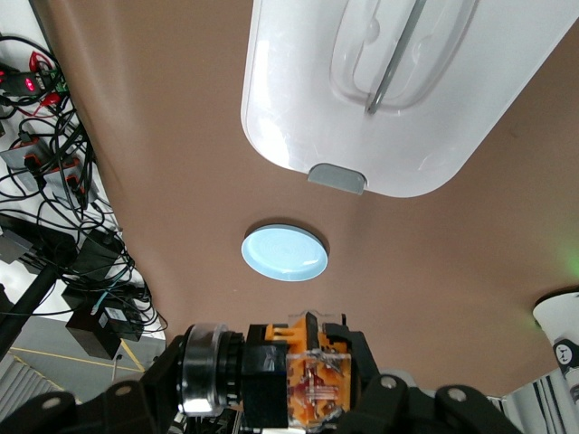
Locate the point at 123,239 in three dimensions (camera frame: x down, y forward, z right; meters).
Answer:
(0.048, 0.811, -0.391)

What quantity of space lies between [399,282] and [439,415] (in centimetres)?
70.5

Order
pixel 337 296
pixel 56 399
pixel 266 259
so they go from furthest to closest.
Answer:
pixel 337 296 → pixel 266 259 → pixel 56 399

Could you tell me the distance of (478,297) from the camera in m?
0.774

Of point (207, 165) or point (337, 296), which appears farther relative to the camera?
point (337, 296)

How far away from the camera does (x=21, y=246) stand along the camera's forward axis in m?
0.842

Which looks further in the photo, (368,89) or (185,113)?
(185,113)

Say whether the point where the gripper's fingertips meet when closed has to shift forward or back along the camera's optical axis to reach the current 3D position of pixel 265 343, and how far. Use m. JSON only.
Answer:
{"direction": "back", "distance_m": 0.031}

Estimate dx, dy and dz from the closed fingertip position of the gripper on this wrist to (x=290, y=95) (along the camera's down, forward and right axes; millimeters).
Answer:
(-175, 163, 10)

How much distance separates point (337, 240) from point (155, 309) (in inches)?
26.25

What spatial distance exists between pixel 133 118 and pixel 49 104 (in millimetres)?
143

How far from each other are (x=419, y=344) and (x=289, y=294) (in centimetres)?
40.9

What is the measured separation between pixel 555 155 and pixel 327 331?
1.745ft

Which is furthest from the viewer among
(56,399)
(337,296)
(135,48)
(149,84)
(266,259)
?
(337,296)

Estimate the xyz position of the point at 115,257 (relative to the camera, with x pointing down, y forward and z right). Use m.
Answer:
(0.096, 0.858, -0.434)

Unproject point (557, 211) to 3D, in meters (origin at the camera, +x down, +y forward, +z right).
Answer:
(-0.012, 0.571, 0.438)

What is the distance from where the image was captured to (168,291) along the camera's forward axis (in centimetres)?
96.5

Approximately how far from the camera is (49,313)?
1.088 m

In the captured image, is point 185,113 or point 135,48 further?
point 185,113

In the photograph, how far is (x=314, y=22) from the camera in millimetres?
280

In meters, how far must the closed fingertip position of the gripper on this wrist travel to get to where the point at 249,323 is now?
0.911

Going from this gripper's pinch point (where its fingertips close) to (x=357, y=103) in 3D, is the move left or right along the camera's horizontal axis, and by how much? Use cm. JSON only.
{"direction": "right", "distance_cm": 7.2}

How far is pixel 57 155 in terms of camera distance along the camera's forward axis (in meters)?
0.611

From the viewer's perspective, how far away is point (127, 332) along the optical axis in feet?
3.772

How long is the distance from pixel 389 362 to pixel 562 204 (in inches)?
28.03

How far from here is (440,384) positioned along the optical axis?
1.150 metres

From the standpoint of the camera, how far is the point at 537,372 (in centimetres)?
99.1
